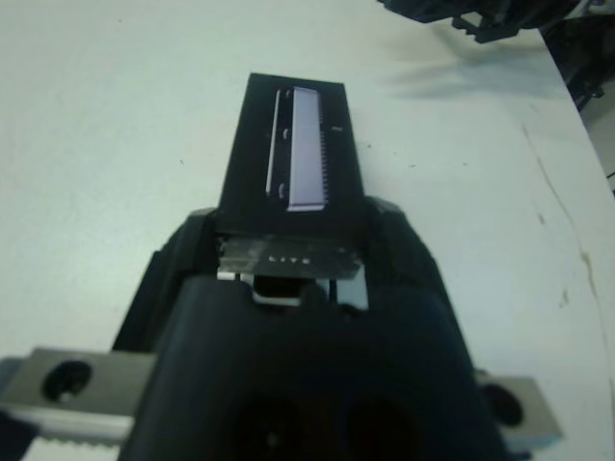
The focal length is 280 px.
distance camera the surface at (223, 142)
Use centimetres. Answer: 19.4 centimetres
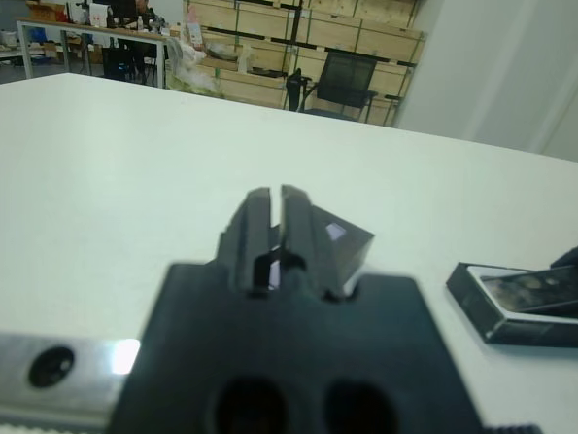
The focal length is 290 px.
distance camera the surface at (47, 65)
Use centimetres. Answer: 335.9 centimetres
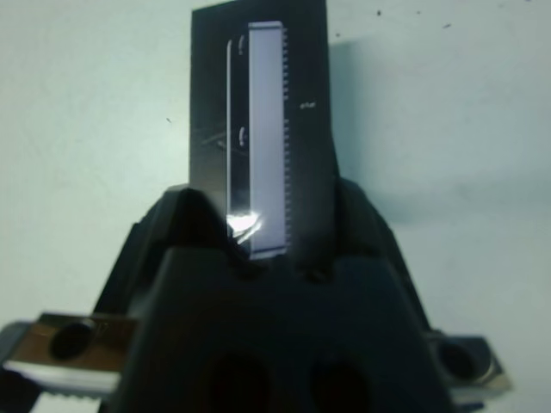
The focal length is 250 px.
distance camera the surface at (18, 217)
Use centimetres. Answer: 19.7 centimetres
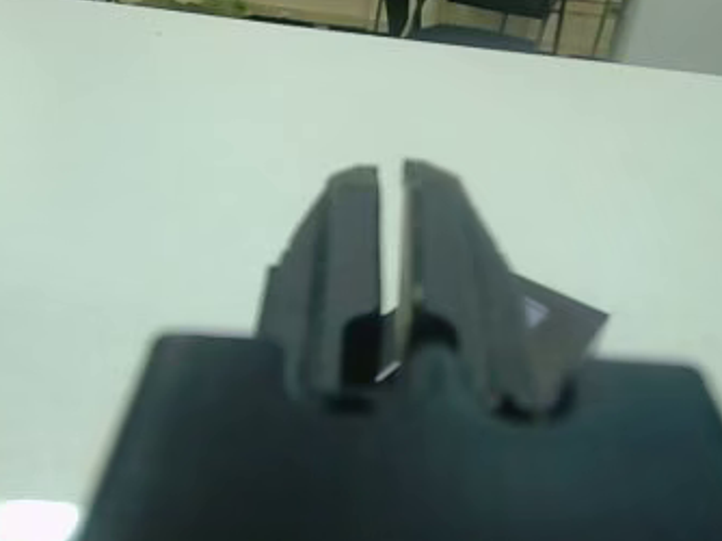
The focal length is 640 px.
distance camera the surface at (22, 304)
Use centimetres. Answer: 22.5 centimetres
